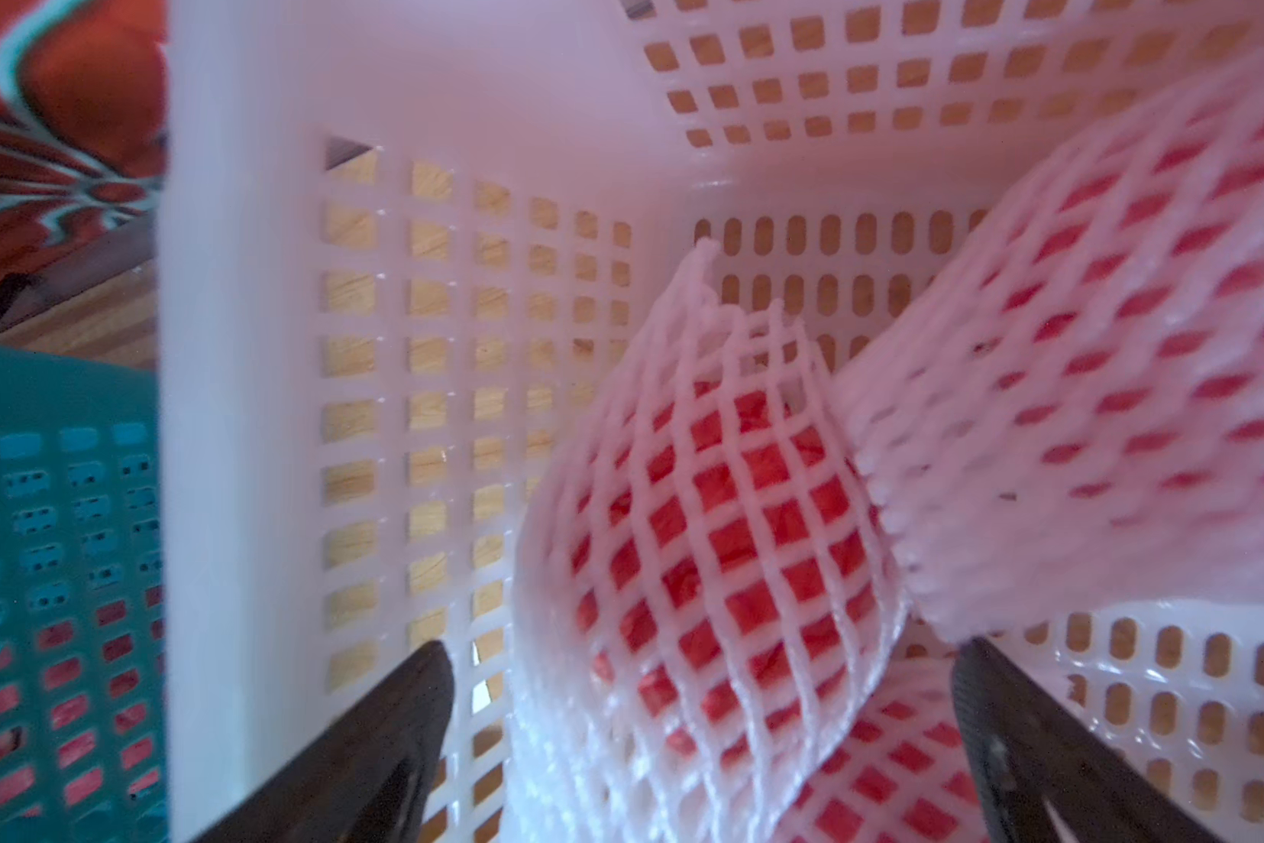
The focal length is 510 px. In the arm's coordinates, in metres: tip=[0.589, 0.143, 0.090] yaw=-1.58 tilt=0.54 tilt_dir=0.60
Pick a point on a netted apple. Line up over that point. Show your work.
Netted apple: at (727, 561)
Spot straight below the gripper: (709, 666)
Gap right in the image: about 0.006 m
Gap up in the image: about 0.023 m
Image right, in the arm's axes = (cos(yaw), sin(yaw)) = (cos(-1.58), sin(-1.58)) = (-0.009, -1.000)
Image up, in the arm's axes = (-sin(yaw), cos(yaw)) = (1.000, -0.009)
Move = gap right * image right + gap up * image up = 0.006 * (-0.009, -1.000) + 0.023 * (1.000, -0.009) = (0.023, -0.006) m
Goal = tip + move = (0.589, 0.143) + (0.023, -0.006) = (0.612, 0.137) m
Distance to move = sqrt(0.023^2 + (-0.006)^2) = 0.024 m
Lined up before moving (within 0.02 m)? 0.024 >= 0.02, so no
